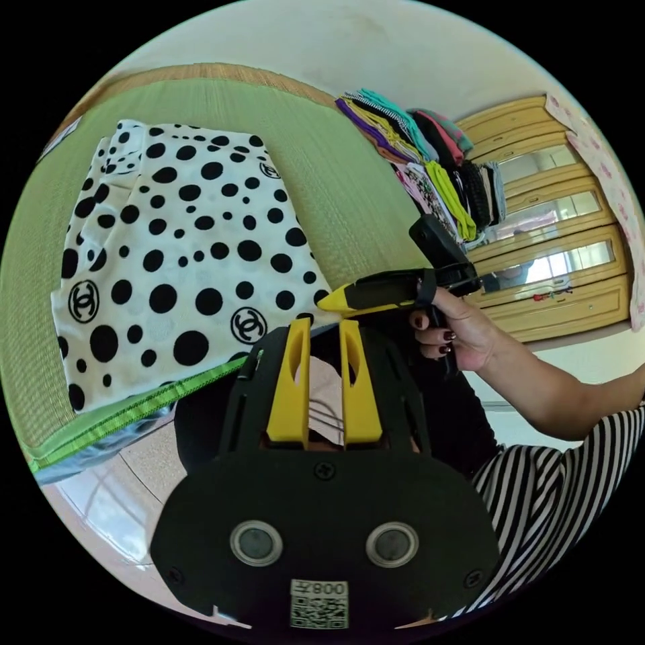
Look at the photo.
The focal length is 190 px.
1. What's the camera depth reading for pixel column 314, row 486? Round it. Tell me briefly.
Maybe 4 cm.
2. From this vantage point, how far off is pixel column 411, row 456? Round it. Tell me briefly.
About 5 cm.
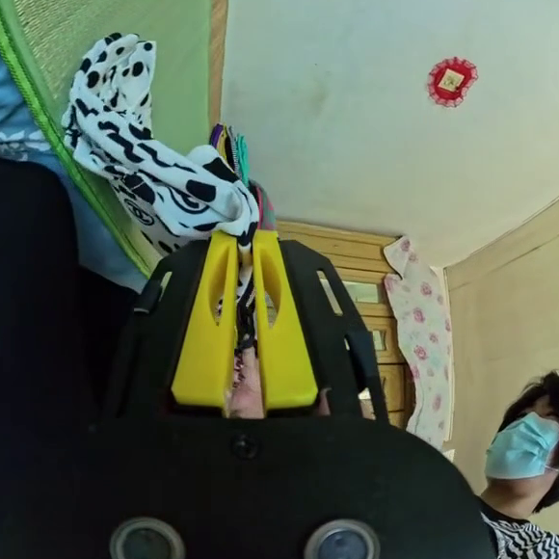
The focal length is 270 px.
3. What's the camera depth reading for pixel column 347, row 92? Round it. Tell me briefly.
Maybe 110 cm.
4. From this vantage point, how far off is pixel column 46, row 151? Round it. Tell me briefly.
About 22 cm.
